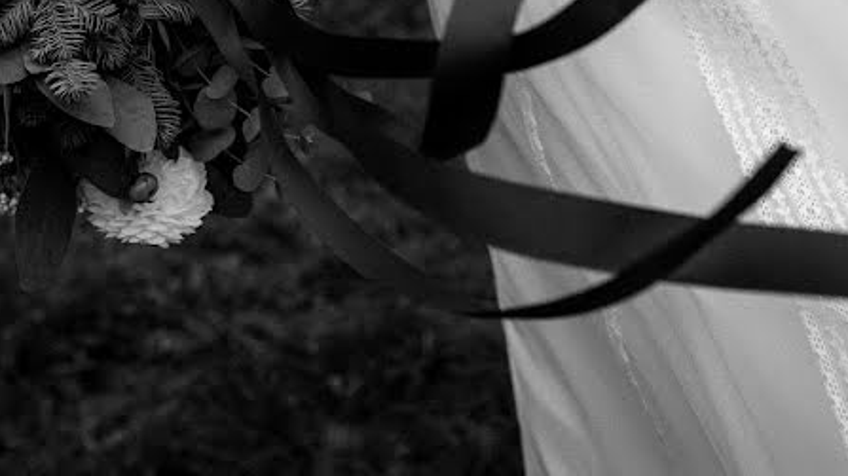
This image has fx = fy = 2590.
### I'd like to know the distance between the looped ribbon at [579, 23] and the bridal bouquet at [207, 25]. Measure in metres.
approx 0.299m

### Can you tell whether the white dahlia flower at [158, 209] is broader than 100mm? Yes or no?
No.

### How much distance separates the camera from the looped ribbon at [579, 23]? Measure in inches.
57.6in from the camera.

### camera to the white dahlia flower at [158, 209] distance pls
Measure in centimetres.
Estimated at 168.0cm.

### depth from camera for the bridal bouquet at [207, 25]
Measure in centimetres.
166.4cm or so.

